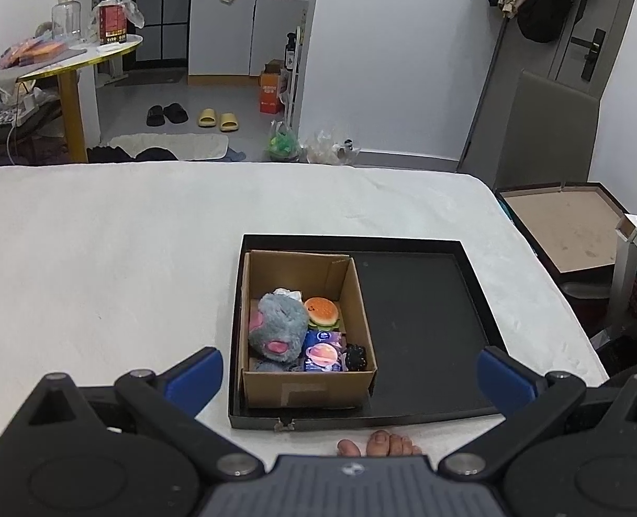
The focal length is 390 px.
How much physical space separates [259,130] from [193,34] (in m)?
1.128

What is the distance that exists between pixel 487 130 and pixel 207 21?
2.071 m

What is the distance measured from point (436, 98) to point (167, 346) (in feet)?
5.788

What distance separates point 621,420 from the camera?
2.33 inches

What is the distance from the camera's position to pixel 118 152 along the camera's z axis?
157.0cm

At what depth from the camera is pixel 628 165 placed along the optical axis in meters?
0.909

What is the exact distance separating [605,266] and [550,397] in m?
0.902

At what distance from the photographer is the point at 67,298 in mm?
562

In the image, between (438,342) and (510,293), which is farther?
(510,293)

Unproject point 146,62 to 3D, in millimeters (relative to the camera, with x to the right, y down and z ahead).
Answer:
(-1562, -1729, 2932)

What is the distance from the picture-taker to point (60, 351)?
19.13 inches

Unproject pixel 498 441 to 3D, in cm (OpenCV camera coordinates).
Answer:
(3.4, 3.5, 6.3)

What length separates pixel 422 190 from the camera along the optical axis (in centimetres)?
94.5

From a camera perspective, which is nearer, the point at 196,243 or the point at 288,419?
the point at 288,419

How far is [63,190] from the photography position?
31.17 inches

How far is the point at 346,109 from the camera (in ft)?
5.907

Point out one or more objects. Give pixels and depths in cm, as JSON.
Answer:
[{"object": "shallow black tray", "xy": [424, 317], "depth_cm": 61.8}, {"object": "blue packet", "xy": [324, 354], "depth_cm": 50.2}, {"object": "burger-shaped squishy", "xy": [322, 312], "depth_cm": 55.3}, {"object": "grey plush", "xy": [277, 328], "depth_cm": 47.7}, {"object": "white bed", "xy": [94, 265], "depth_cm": 62.8}]

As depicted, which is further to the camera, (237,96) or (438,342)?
(237,96)
